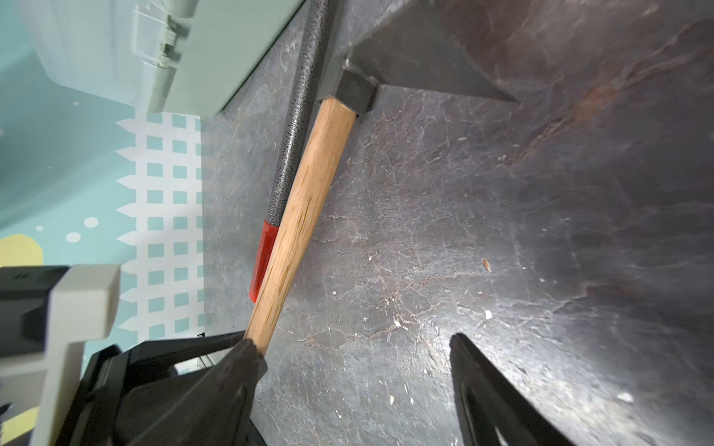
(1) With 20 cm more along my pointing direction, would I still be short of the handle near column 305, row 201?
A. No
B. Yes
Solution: A. No
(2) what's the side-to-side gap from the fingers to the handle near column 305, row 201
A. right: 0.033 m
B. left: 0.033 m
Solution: B. left: 0.033 m
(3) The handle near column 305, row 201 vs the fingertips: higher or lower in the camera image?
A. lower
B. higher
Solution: B. higher
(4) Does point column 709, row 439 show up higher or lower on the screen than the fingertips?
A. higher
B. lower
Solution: B. lower
